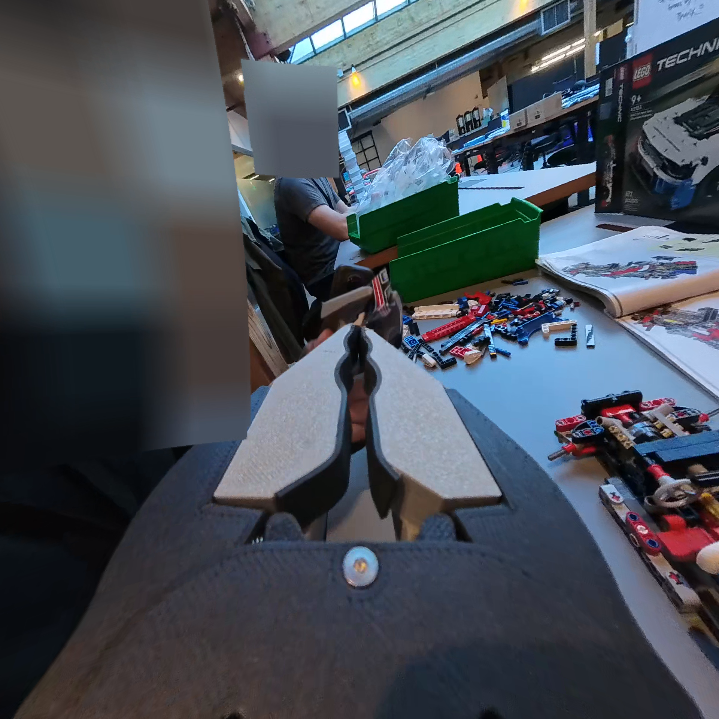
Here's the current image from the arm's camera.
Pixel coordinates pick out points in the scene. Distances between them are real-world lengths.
[INFO] spatial distance point <12, 534> to point <709, 12>: 3.768 meters
[INFO] point <83, 479>–point <588, 300> distance: 0.601 meters
[INFO] point <83, 479> observed depth: 0.221 meters
